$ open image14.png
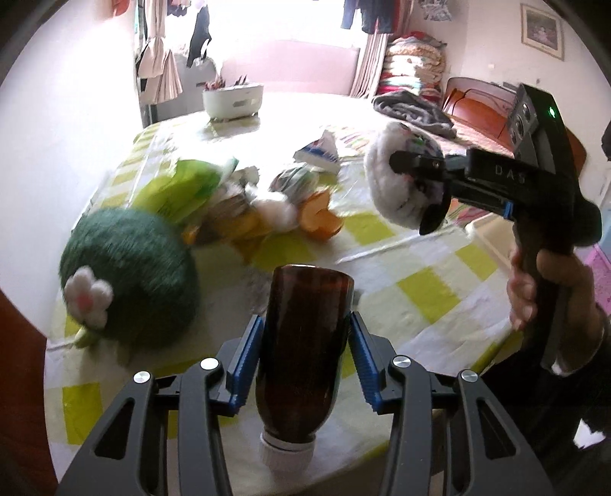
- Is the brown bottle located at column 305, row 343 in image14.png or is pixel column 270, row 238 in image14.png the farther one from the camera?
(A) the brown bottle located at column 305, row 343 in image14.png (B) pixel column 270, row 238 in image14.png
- (B) pixel column 270, row 238 in image14.png
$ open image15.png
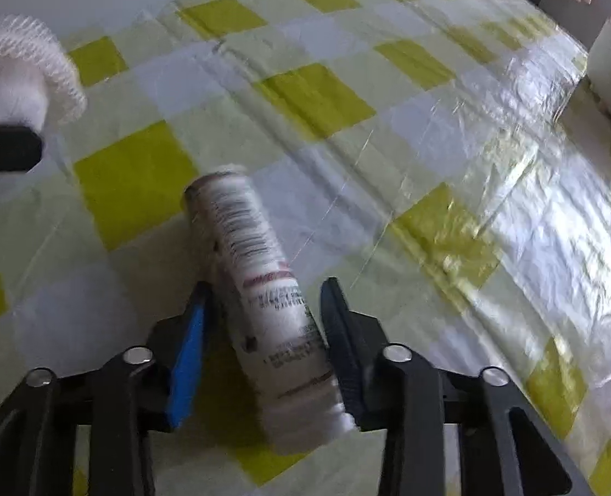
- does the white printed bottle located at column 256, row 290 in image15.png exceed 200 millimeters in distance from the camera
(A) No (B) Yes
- (A) No
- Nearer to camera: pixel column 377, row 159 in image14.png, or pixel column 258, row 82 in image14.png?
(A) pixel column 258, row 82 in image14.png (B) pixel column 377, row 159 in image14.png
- (B) pixel column 377, row 159 in image14.png
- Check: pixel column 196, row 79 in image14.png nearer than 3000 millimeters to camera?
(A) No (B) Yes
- (B) Yes
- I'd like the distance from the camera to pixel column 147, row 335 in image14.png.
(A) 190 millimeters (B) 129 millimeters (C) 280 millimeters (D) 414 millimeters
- (B) 129 millimeters
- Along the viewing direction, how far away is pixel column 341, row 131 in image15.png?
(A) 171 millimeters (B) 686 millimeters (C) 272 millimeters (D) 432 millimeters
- (A) 171 millimeters
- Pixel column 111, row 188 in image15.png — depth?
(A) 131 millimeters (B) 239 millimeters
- (A) 131 millimeters
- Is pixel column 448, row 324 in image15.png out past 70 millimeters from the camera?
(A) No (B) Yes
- (B) Yes
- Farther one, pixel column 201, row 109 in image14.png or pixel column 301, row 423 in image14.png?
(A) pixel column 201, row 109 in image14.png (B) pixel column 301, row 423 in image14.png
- (A) pixel column 201, row 109 in image14.png
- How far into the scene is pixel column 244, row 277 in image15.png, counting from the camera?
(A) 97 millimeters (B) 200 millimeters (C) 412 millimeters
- (A) 97 millimeters
